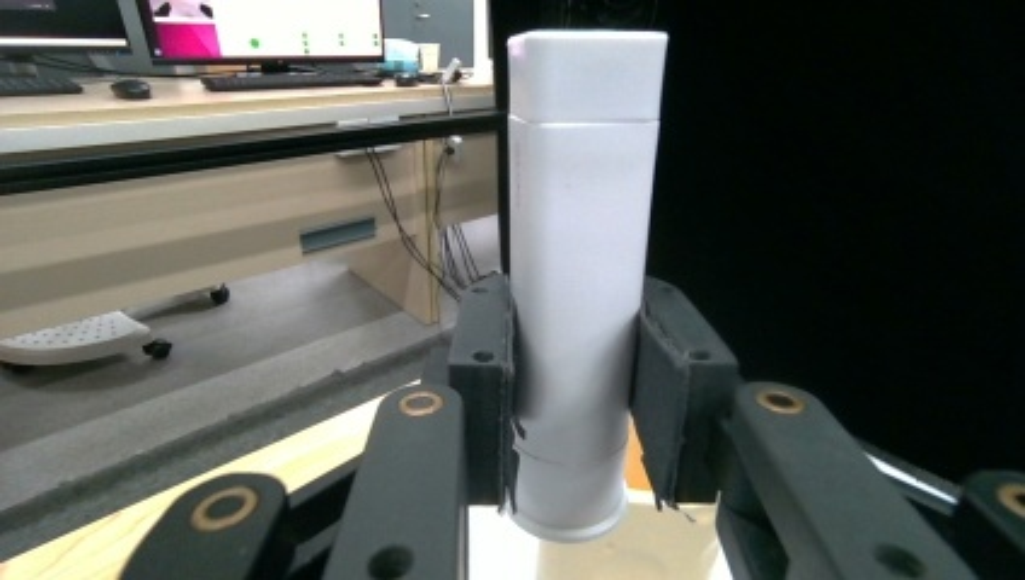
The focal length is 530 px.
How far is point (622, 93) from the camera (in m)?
0.077
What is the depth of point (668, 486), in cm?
8.1
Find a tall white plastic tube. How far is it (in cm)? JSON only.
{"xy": [586, 76], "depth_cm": 7.6}
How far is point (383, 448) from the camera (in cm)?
6.2
